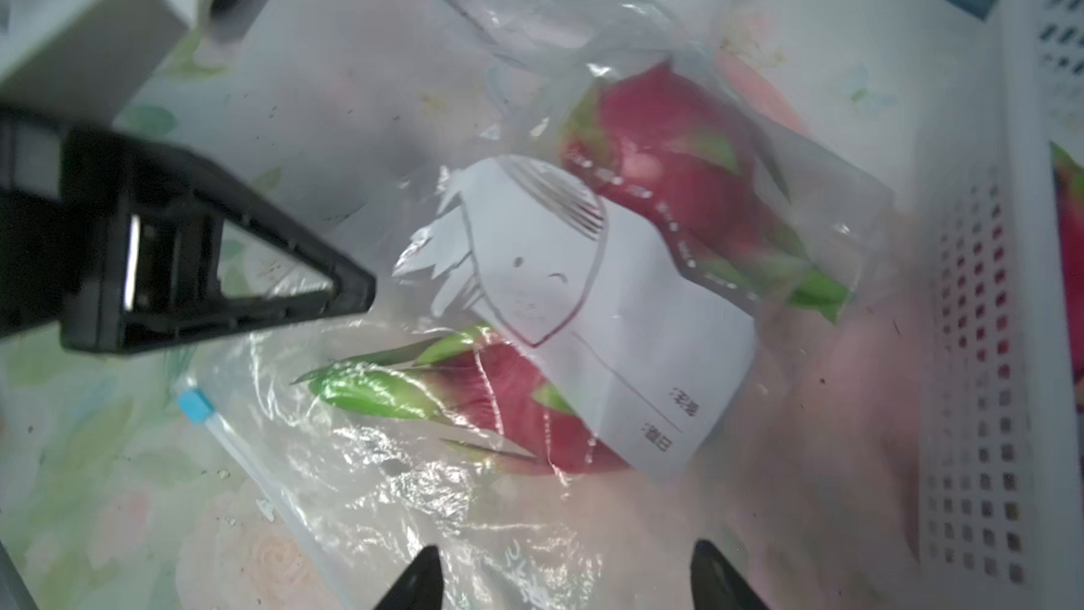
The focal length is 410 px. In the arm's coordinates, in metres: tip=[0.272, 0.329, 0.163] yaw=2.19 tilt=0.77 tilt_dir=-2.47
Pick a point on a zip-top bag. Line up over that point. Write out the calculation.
Zip-top bag: pixel (409, 517)
Spot straight below the gripper: (568, 505)
Offset right in the image ≈ -0.093 m
Offset up in the image ≈ -0.008 m
Image right, in the arm's axes = (cos(yaw), sin(yaw)) = (cos(2.19), sin(2.19)) = (-0.580, 0.814)
Image up, in the arm's axes = (-sin(yaw), cos(yaw)) = (-0.814, -0.580)
Move = offset right × image right + offset up × image up = -0.093 × (-0.580, 0.814) + (-0.008) × (-0.814, -0.580) = (0.060, -0.071) m
New position = tip + move = (0.272, 0.329) + (0.060, -0.071) = (0.332, 0.258) m
Distance to move = √(0.060² + (-0.071)²) = 0.093 m
Lined up already (within 0.02 m)? 0.093 ≥ 0.02, so no
